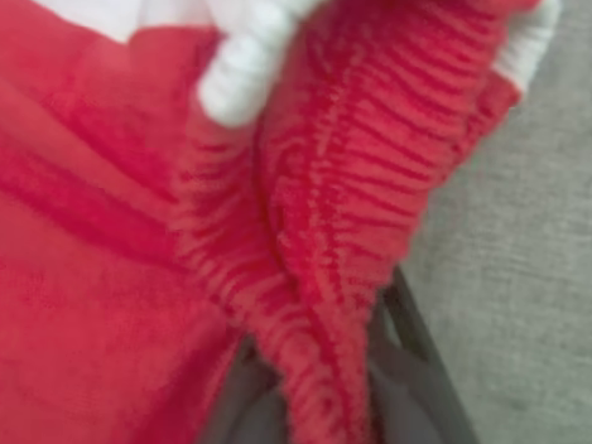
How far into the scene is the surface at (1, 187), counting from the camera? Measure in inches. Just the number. 4.3
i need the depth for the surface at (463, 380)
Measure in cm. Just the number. 9.4
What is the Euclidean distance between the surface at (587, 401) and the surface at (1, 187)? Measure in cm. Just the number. 10.2
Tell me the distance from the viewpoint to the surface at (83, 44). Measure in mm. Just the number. 111
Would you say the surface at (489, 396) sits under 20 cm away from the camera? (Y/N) Y
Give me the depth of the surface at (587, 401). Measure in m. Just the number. 0.091
